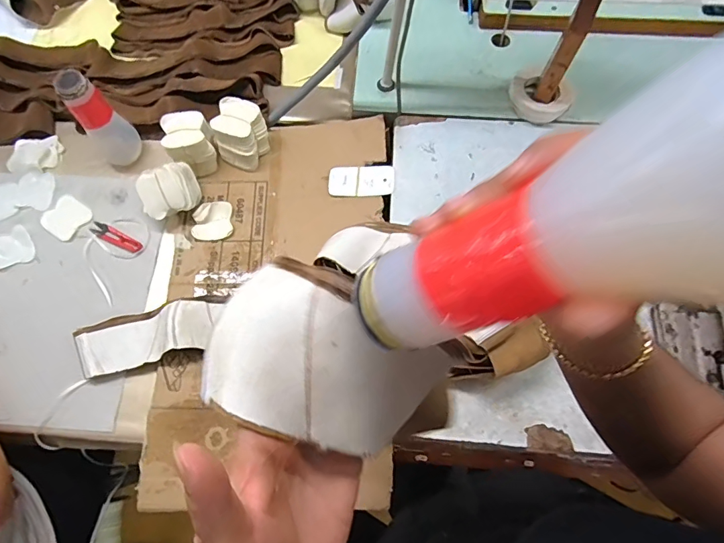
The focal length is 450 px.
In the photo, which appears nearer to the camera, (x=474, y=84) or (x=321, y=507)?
(x=321, y=507)

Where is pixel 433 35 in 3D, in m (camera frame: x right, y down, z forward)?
(0.125, -0.417, 0.794)

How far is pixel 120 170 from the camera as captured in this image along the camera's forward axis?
2.430 feet

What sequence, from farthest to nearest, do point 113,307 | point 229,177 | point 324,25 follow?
point 324,25 > point 229,177 > point 113,307

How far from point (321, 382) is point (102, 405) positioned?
1.721 ft

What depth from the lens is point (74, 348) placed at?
2.044 ft

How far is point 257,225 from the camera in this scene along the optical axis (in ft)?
2.313

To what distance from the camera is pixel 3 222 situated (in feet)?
2.298

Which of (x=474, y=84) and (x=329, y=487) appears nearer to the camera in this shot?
(x=329, y=487)

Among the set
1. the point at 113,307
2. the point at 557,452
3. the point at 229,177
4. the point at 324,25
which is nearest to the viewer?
the point at 557,452

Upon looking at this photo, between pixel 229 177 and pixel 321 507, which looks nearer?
pixel 321 507

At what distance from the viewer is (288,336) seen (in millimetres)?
218

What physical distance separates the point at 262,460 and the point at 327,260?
1.069 ft

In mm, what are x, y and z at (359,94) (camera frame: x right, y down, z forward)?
(-6, -310, 781)

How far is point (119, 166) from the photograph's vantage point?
743mm

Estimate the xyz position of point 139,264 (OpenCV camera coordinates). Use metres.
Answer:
(-0.349, -0.010, 0.682)

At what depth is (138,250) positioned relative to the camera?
2.270 ft

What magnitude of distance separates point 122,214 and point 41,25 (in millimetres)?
462

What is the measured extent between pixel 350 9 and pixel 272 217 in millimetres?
415

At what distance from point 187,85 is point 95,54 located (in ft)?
0.697

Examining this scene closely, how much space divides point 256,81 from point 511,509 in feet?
2.374

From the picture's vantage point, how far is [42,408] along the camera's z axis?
598mm

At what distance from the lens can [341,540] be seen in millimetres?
231
